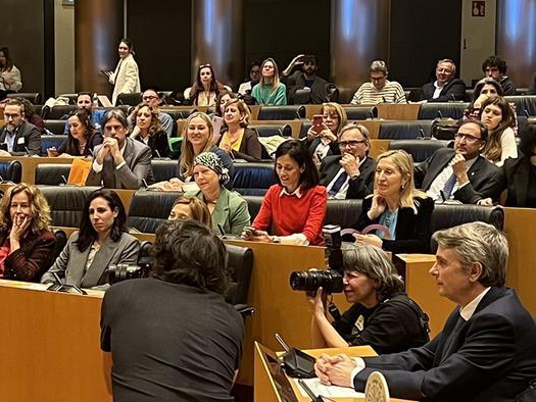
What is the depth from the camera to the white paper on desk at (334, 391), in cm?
335.5
